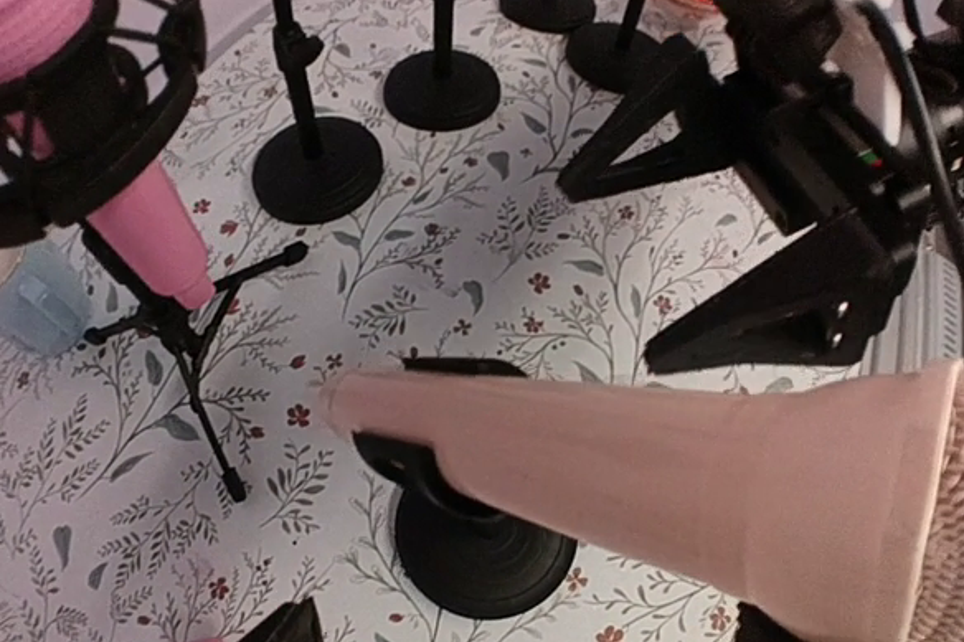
Operator: For a viewer looking at a mirror reflection of this photo, which item sits on the right-hand side, the pink plastic microphone at pixel x=144, y=238 or the cream-coloured handheld microphone at pixel x=878, y=510?
a) the pink plastic microphone
b) the cream-coloured handheld microphone
Robot: a
Operator: Would pushing the cream-coloured handheld microphone at pixel x=878, y=510 away from the pink plastic microphone at pixel x=144, y=238 send it rightward in this image?
a) yes
b) no
Robot: a
Operator: If the tripod at pixel x=159, y=316 were slid straight up to the top edge of the photo, would it still be in the right half?
a) no
b) yes
Robot: a
Operator: If the cream-coloured handheld microphone at pixel x=878, y=510 and the pink plastic microphone at pixel x=144, y=238 swapped places, would the cream-coloured handheld microphone at pixel x=878, y=510 look bigger to the camera afterward?
a) yes
b) no
Robot: b
Operator: Suppose a lens blur is added that grows stronger with distance from the camera. Which of the pink plastic microphone at pixel x=144, y=238 or the cream-coloured handheld microphone at pixel x=878, y=510 would be more blurred?
a) the cream-coloured handheld microphone
b) the pink plastic microphone
Robot: b
